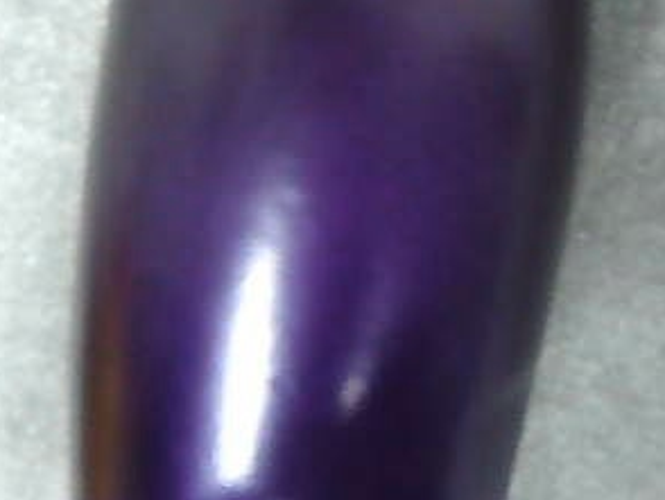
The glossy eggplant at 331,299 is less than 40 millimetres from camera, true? No.
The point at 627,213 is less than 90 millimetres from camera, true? No.
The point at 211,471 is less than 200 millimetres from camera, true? Yes.
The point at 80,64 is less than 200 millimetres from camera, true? Yes.
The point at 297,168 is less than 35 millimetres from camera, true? No.
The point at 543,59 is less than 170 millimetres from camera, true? Yes.
